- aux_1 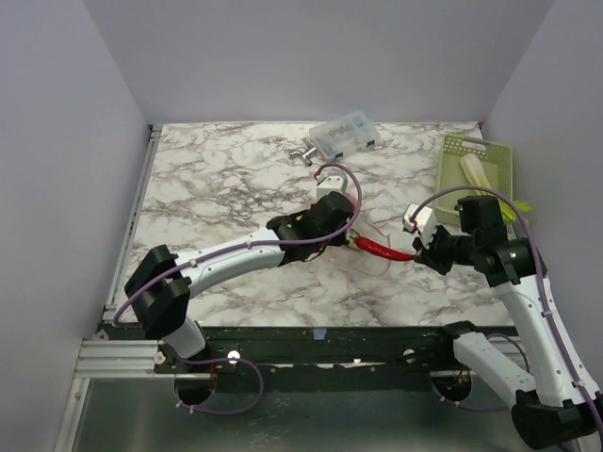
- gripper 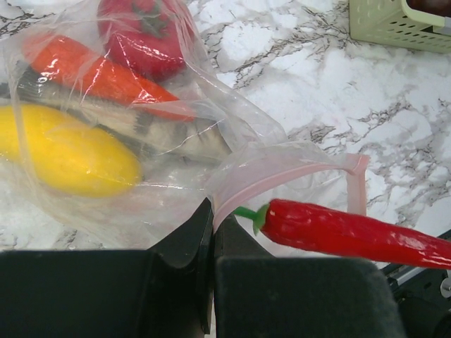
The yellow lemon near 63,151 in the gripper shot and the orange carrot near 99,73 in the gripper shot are 0.076 metres apart.
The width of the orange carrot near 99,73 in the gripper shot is 0.036 metres.
